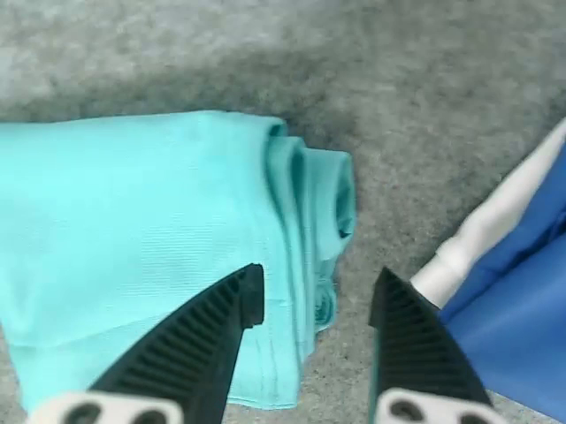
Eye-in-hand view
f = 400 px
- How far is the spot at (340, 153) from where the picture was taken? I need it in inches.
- Roughly 6.2 in.
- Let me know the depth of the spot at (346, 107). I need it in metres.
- Depth: 0.173 m.
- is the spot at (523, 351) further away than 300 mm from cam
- no
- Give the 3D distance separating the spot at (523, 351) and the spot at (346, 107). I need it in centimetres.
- That's roughly 12.1 cm.
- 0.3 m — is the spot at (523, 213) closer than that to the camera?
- yes
